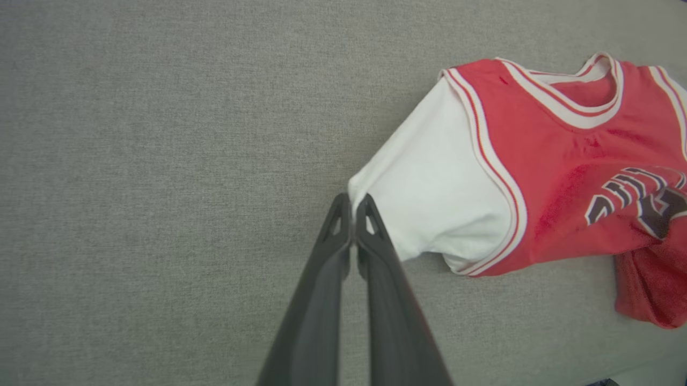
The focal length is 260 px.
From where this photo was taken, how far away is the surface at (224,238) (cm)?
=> About 16.6 cm
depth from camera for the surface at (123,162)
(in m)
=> About 0.165 m
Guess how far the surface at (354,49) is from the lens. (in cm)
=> About 21.0 cm
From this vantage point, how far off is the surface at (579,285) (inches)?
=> About 8.1 in
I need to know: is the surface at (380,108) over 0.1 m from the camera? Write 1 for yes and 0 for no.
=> 1
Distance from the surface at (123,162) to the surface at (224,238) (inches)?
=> About 3.2 in
